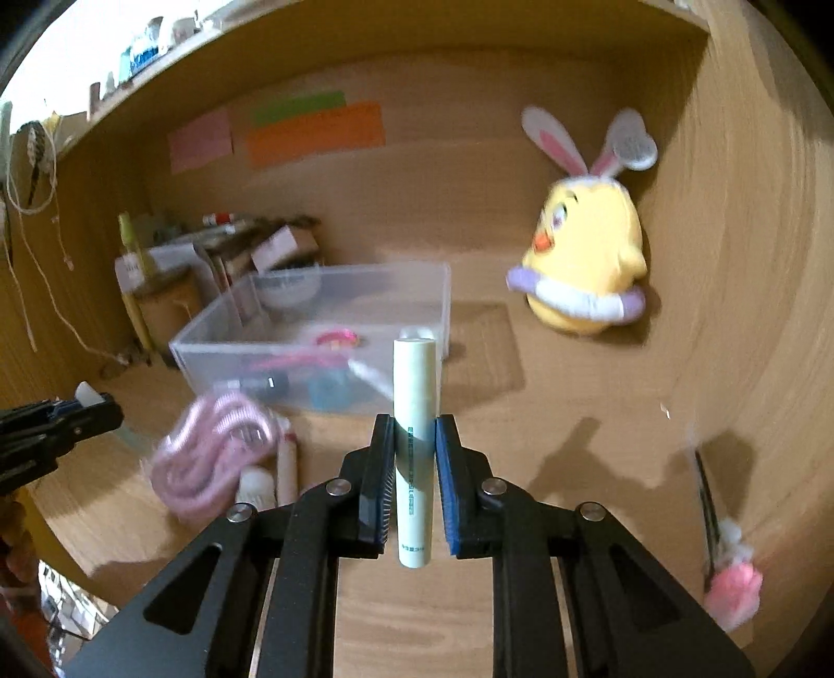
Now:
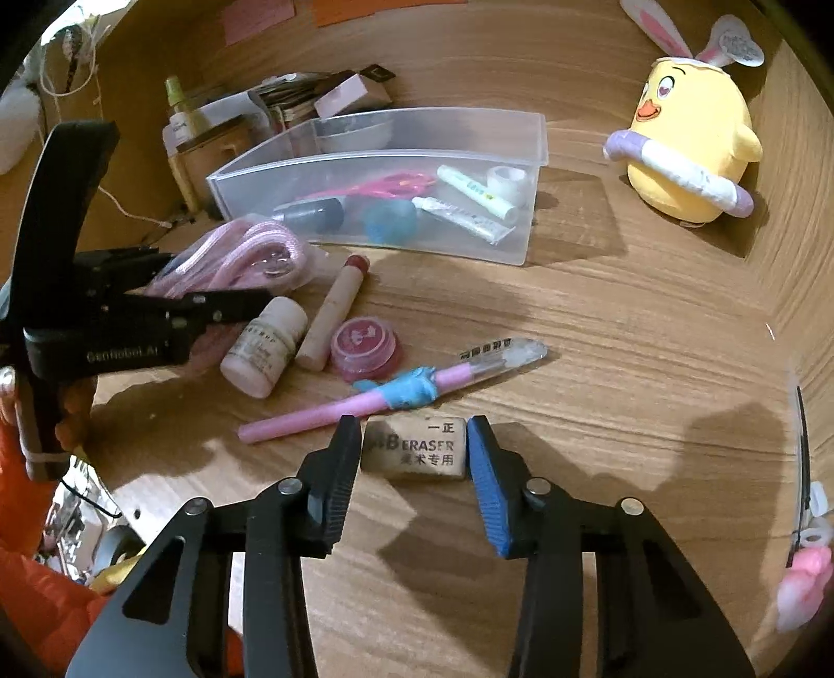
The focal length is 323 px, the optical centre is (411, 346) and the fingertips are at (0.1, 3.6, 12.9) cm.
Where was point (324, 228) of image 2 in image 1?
[275, 395]
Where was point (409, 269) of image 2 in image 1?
[348, 433]
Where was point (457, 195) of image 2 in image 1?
[382, 359]
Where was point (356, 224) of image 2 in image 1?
[301, 391]
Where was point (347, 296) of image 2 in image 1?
[291, 464]
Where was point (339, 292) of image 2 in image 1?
[285, 462]
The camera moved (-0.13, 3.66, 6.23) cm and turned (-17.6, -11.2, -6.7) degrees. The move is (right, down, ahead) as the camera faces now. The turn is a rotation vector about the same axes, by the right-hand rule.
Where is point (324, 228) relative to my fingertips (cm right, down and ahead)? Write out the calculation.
Match in image 1: (275, 395)
Lens distortion: too large to triangulate
Depth ≈ 22.4 cm
Right of the camera ≈ -6.4 cm
Down from the camera ≈ -8.8 cm
Offset = (right, down, depth) - fingertips = (-6.4, -8.8, 22.4) - (0.1, 3.6, 12.9) = (-6.5, -12.4, 9.5) cm
Between the fingers? no
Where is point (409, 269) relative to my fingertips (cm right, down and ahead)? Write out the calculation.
Match in image 1: (348, 433)
Lens distortion: too large to triangulate
Depth ≈ 20.4 cm
Right of the camera = (x - centre x) × depth / focal length = (409 - 411) × 20.4 / 323 = -0.1 cm
Down from the camera = (y - centre y) × depth / focal length = (269 - 346) × 20.4 / 323 = -4.9 cm
Offset = (right, down, depth) - fingertips = (-0.1, -4.9, 20.4) - (0.1, 3.6, 12.9) = (-0.2, -8.5, 7.5) cm
Between the fingers? no
